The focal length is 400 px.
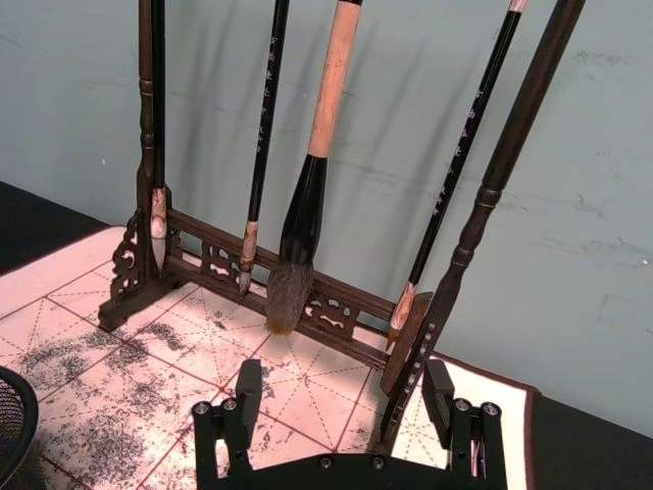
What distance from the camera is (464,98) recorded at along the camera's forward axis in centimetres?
31.8

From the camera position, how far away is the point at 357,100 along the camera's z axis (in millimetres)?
347

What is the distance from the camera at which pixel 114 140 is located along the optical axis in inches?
17.81

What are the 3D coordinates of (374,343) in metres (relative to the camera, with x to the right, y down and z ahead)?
(0.050, 0.096, 0.392)

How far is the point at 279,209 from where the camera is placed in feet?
1.373

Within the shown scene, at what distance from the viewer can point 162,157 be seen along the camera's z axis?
0.298 metres

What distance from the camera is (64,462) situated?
0.250 metres

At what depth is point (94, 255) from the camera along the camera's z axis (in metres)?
0.432

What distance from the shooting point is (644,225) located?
0.313 metres

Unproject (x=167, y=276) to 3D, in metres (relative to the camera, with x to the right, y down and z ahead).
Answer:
(-0.153, 0.030, 0.392)

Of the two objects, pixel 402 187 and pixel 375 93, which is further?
pixel 402 187

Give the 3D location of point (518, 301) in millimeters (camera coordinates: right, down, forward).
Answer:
(180, 52, 370)

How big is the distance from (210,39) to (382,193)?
0.212m

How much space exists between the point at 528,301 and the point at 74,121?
522 millimetres

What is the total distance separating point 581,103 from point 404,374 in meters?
0.237

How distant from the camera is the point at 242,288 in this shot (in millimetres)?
321

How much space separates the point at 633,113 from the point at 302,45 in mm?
259

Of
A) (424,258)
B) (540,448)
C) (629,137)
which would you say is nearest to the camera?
(424,258)

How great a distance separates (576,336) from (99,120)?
540 millimetres

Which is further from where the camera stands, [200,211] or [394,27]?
[200,211]

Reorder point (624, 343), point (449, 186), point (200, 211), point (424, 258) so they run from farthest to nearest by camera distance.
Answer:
point (200, 211) → point (624, 343) → point (424, 258) → point (449, 186)

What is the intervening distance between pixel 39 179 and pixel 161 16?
38.4 centimetres

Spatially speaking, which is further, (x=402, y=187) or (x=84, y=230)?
(x=84, y=230)
